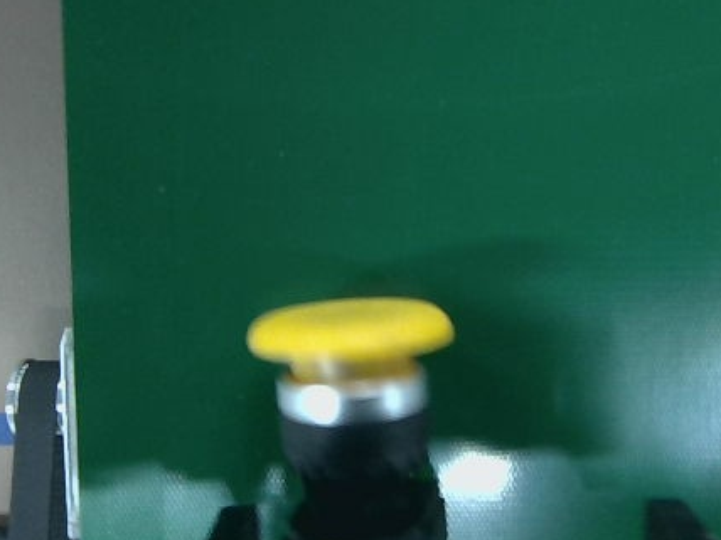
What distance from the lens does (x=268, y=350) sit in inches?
6.38

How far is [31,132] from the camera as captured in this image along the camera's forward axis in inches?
9.31

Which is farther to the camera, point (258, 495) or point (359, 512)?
point (258, 495)

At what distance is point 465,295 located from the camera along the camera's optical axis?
0.544 ft

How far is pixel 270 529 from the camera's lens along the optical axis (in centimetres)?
17.1

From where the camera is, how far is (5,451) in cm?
24.6

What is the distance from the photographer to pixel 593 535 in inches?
6.74

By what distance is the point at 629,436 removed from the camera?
6.64 inches

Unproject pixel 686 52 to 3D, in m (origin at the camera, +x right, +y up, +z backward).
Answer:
(0.068, 0.045, -0.160)

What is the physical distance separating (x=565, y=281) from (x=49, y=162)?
0.159 meters

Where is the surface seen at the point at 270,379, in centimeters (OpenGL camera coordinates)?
(-1.9, -2.3, -16.8)

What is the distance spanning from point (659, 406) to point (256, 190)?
9.8 cm

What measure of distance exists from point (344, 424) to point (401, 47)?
0.077m

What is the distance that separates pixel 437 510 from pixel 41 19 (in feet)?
0.595

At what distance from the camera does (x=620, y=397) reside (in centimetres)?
16.8

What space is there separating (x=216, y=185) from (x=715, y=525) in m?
0.131

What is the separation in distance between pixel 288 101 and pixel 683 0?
8.5 centimetres

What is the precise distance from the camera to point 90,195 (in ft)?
0.536

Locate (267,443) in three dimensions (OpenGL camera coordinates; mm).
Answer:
(-20, -37, -169)
